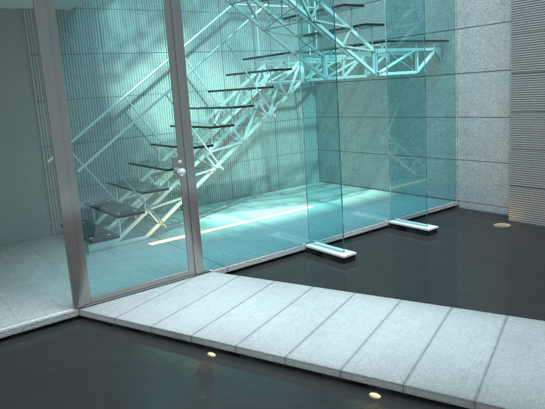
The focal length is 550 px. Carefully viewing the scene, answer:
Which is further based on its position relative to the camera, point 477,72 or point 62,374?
point 477,72

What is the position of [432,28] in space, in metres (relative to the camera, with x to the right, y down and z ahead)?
(1.41, -1.55, 4.79)

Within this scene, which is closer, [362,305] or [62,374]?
[62,374]

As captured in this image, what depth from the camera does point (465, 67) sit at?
16.4ft

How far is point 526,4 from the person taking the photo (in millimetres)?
4267

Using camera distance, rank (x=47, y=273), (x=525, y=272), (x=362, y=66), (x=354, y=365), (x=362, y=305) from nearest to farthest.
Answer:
(x=354, y=365)
(x=362, y=305)
(x=525, y=272)
(x=47, y=273)
(x=362, y=66)

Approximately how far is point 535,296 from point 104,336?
240 cm

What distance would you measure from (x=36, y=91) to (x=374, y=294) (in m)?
3.41

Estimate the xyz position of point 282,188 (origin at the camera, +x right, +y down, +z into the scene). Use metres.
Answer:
(0.07, -0.12, 4.01)

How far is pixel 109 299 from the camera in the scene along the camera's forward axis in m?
3.30

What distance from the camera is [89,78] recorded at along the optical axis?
306 cm

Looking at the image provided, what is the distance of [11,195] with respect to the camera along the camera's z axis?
473 cm

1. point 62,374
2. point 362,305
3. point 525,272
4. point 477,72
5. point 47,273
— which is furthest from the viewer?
point 477,72

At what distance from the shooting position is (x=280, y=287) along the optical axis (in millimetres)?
3333

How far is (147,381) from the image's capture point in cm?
246

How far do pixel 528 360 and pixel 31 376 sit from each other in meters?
2.22

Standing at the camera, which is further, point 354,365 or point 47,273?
point 47,273

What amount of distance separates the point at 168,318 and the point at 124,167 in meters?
0.95

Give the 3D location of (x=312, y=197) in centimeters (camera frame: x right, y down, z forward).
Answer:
(30, -6, 410)

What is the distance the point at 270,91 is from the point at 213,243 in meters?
1.14

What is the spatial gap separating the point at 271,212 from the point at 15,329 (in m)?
1.82

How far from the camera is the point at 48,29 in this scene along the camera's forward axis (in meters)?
2.88

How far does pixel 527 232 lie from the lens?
4.35 metres
